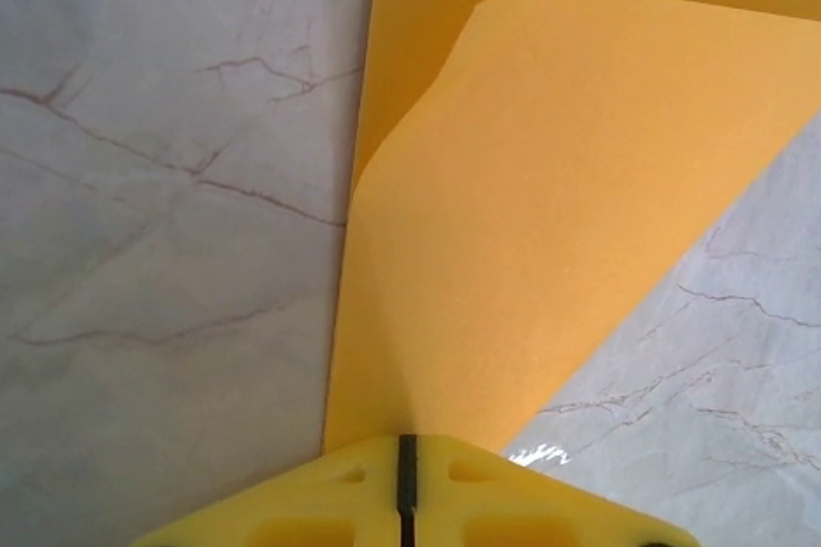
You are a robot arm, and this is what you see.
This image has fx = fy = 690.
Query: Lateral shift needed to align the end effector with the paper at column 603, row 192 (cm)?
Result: 3 to the right
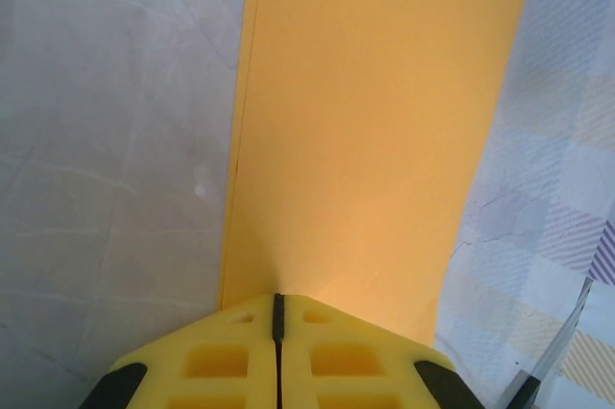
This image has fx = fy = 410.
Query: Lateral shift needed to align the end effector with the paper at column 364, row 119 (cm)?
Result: 2 to the right
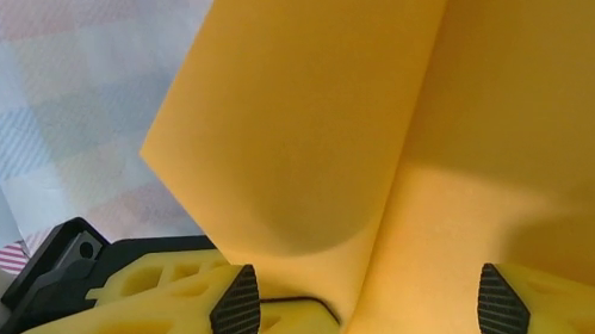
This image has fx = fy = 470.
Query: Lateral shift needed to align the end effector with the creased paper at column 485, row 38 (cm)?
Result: 2 to the right
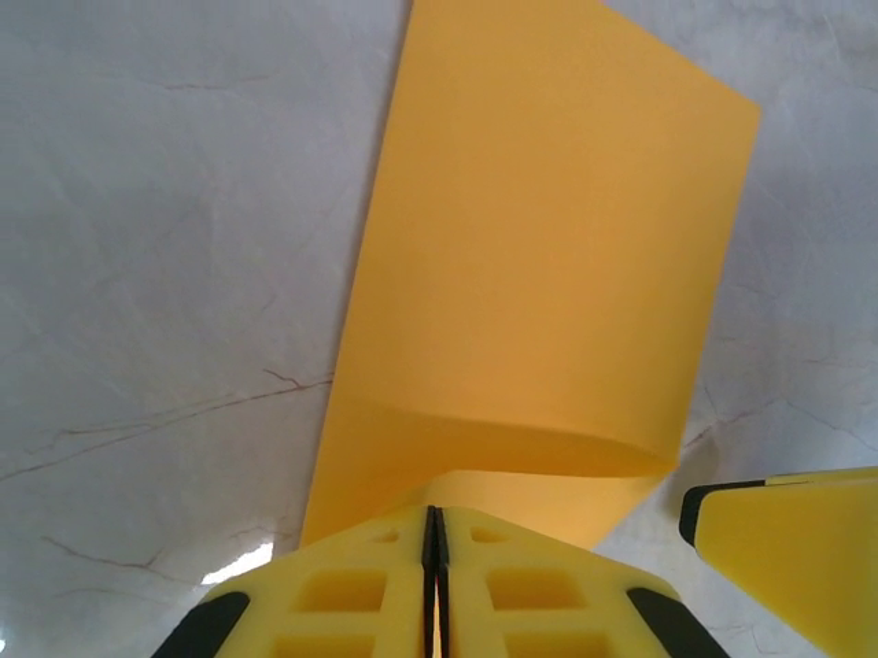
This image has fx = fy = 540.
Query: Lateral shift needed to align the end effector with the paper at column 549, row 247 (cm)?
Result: 3 to the right
